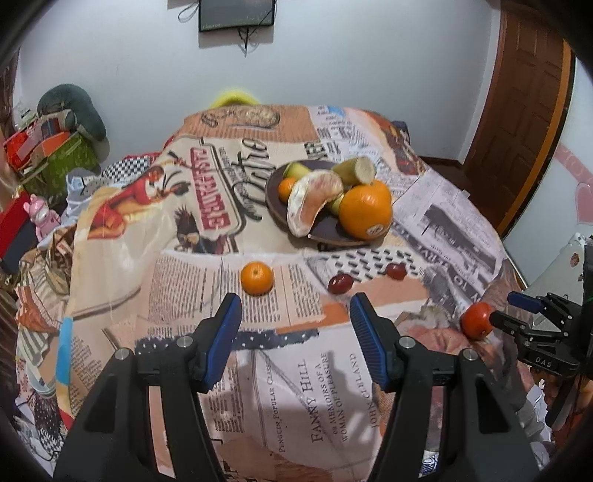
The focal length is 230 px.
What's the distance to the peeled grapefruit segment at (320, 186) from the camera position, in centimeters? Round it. 29 cm.
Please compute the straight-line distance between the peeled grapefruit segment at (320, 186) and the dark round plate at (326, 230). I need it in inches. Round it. 2 in.
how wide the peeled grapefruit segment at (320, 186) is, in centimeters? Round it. 4 cm.
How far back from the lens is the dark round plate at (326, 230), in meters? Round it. 0.30 m.
